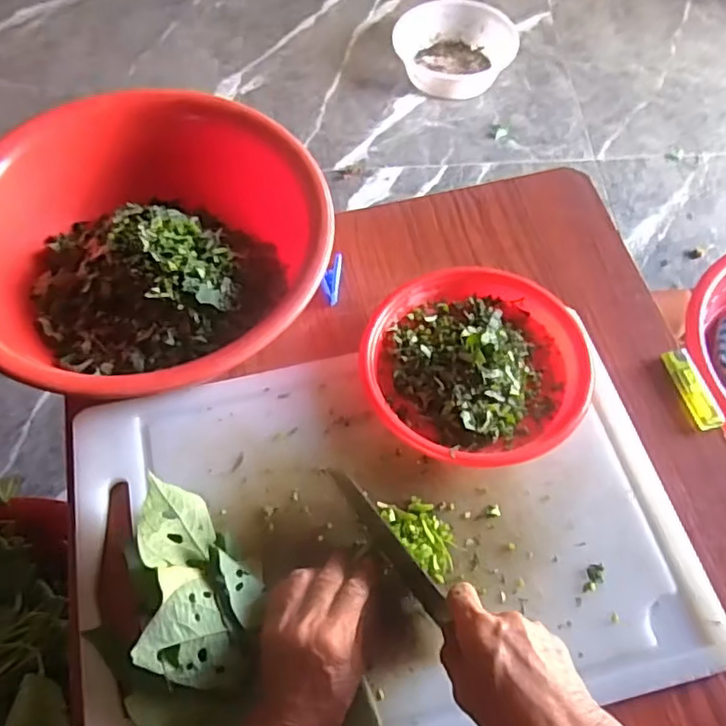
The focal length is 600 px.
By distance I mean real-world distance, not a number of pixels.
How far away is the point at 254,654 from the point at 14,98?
1573mm

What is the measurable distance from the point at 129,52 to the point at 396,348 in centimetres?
139.6

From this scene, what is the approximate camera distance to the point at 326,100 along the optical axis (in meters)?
1.51

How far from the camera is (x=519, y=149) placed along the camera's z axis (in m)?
1.48

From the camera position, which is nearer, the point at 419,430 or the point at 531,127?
the point at 419,430

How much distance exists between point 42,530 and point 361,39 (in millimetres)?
1485

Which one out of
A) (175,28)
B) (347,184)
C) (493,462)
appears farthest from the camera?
(175,28)

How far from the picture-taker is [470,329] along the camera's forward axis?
561 millimetres

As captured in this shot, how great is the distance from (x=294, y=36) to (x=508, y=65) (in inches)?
21.77

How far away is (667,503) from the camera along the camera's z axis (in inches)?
20.21

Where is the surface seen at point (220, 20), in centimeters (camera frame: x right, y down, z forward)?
(-36.9, -87.7, 163.0)

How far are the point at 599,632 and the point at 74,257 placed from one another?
578 millimetres

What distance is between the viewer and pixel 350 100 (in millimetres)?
1522

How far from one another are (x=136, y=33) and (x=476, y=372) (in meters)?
1.51

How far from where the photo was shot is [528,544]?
0.49 metres

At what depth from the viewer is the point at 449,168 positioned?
1423mm

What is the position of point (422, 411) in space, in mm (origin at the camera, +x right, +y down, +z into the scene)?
(53, 45, 541)

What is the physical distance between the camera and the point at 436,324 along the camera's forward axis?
0.58 meters

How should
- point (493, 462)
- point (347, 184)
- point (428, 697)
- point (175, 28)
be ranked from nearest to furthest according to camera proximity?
point (428, 697)
point (493, 462)
point (347, 184)
point (175, 28)

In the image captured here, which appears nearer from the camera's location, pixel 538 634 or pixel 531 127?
pixel 538 634

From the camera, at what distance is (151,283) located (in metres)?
0.53

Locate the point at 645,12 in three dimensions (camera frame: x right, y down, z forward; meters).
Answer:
(0.777, -0.957, 1.759)

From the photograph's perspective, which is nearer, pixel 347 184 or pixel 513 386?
pixel 513 386
